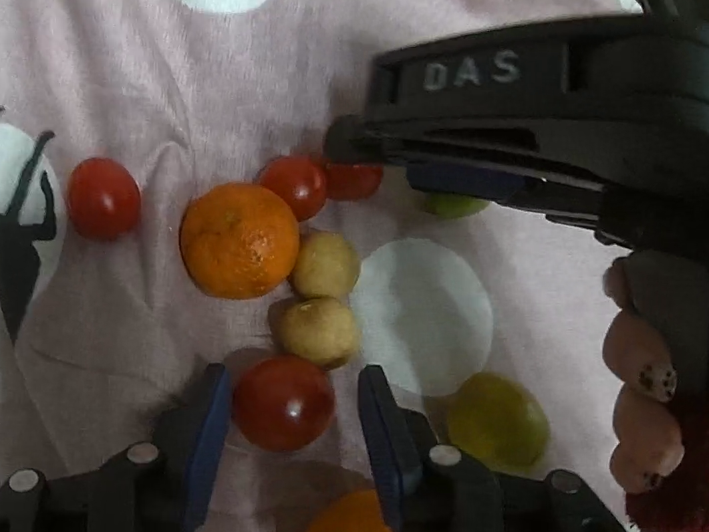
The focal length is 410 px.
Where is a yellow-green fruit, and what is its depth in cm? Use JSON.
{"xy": [498, 422], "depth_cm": 12.5}
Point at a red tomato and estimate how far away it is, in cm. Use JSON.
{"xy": [284, 404], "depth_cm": 11.4}
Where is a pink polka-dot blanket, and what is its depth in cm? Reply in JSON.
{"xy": [33, 5], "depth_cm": 10.9}
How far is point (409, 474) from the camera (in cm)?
7.3
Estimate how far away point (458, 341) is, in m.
0.157
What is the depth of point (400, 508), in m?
0.068
